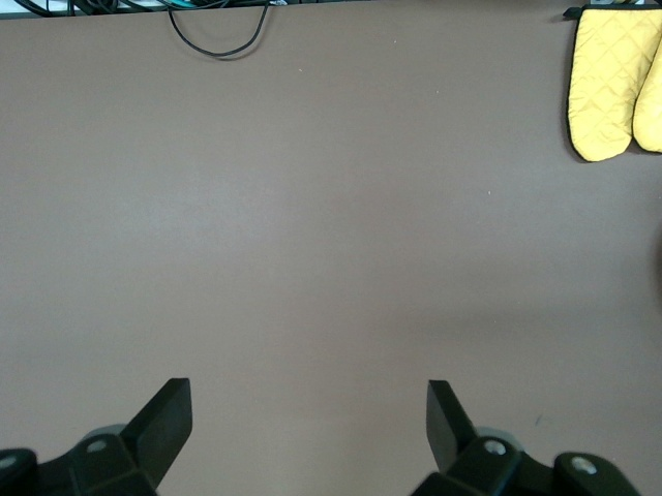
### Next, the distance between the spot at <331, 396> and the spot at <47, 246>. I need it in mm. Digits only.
520

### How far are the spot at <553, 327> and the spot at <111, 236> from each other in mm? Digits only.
725

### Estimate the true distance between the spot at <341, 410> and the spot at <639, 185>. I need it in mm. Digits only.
594

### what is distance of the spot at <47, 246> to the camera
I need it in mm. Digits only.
643

